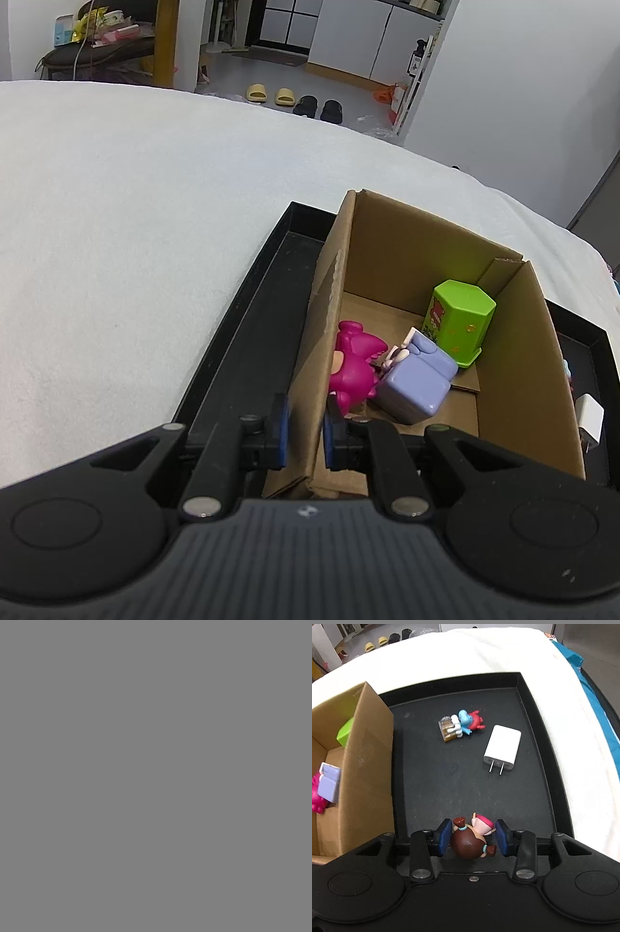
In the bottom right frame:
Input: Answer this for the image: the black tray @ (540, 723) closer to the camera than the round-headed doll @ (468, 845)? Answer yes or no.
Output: no
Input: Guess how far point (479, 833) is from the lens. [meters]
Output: around 0.137 m
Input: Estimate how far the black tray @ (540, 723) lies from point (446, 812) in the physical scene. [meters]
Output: around 0.160 m
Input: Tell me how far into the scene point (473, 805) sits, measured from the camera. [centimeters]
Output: around 20.1 cm
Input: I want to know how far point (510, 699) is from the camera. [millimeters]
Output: around 254 mm
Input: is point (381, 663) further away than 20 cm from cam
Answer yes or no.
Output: yes
